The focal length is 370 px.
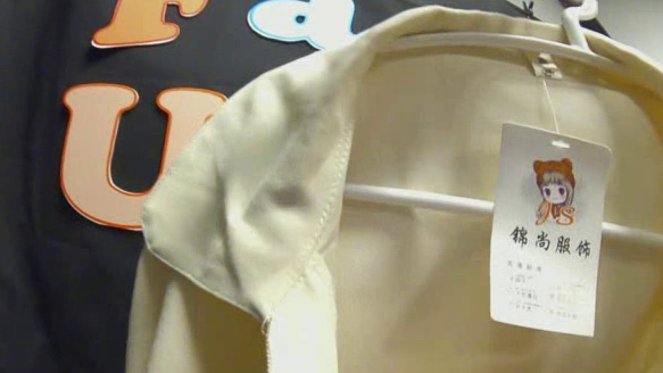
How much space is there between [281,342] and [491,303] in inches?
3.06

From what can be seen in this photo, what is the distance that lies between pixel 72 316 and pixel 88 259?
0.489ft

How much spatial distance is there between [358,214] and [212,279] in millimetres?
66

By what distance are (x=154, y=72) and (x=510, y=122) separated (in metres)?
0.675

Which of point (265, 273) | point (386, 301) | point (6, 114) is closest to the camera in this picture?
point (265, 273)

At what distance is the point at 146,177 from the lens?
60.4 centimetres

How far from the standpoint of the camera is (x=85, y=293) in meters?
0.564

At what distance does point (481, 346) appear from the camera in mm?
130

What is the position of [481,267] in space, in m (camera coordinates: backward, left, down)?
(-0.137, -0.063, 0.034)

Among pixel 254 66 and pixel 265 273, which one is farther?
pixel 254 66

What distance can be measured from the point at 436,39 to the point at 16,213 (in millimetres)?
795

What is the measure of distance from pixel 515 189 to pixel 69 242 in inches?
28.63

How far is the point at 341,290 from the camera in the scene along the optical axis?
143 millimetres

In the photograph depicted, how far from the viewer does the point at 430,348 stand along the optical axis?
13.4cm

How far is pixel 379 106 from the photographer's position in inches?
6.25

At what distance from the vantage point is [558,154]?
0.127 meters

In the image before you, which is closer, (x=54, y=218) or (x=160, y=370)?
(x=160, y=370)

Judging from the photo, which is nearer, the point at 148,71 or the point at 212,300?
the point at 212,300

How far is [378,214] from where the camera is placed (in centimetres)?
14.9

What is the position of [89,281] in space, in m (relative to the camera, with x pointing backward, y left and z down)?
(-0.568, 0.468, 0.191)

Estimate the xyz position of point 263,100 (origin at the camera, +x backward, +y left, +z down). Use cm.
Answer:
(-15.4, 2.8, -4.3)

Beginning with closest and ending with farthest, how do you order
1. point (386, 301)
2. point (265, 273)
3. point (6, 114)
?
point (265, 273), point (386, 301), point (6, 114)

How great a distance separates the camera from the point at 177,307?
0.128 meters
